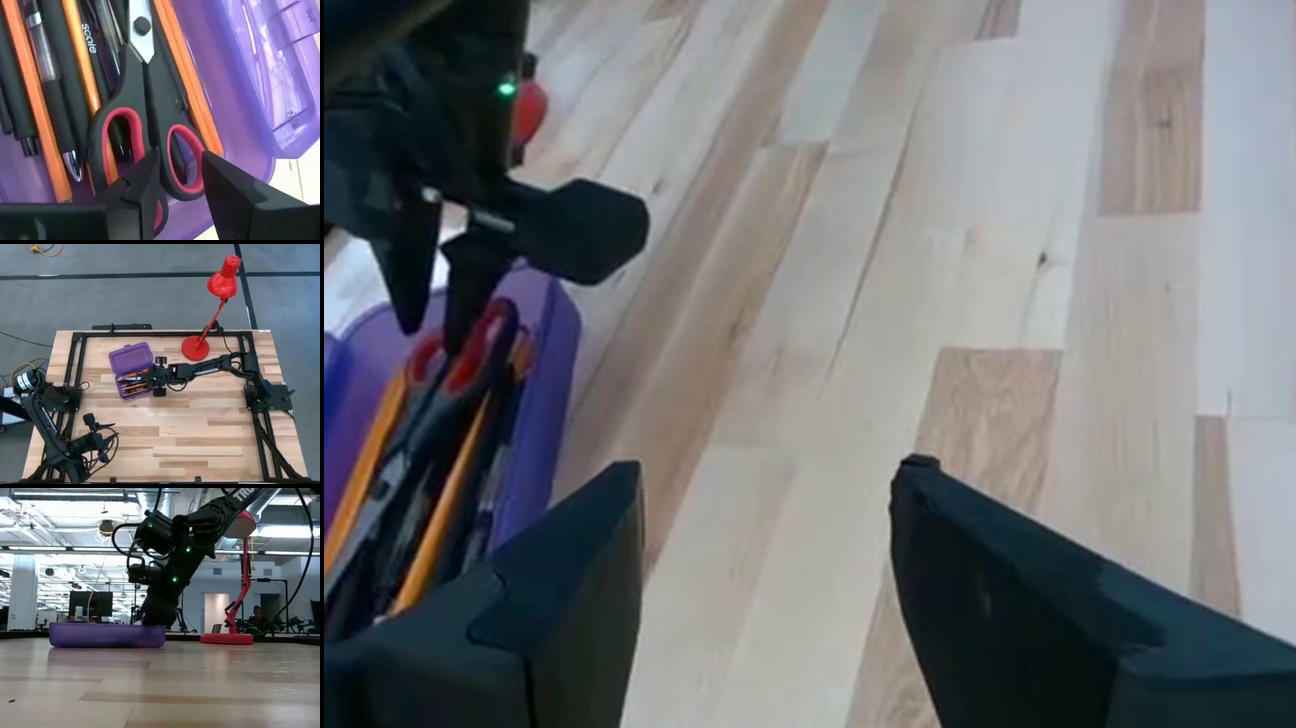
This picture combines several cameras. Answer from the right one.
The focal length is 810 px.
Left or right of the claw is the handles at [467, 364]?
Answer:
left
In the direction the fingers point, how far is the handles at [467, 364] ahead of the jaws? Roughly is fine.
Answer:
Approx. 28 cm.
